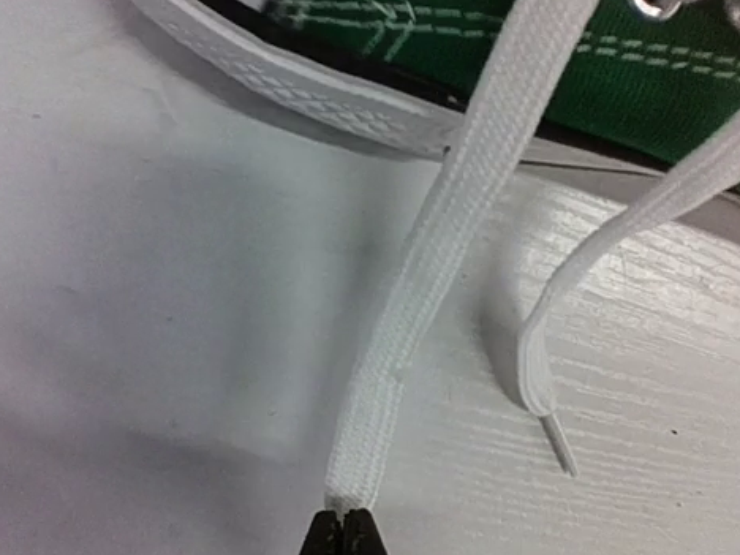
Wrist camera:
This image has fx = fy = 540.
Q1. Could you estimate how far the spot at (490, 449) is from the camera in m?
A1. 0.113 metres

Q2. How far off is the spot at (558, 198) from whoever took this picture in m?
A2. 0.110 metres

Q3. Say the depth of the spot at (693, 381). Give it in m.
A3. 0.110 metres

Q4. nearer the camera? the spot at (261, 206) or the spot at (656, 169)
A4. the spot at (656, 169)

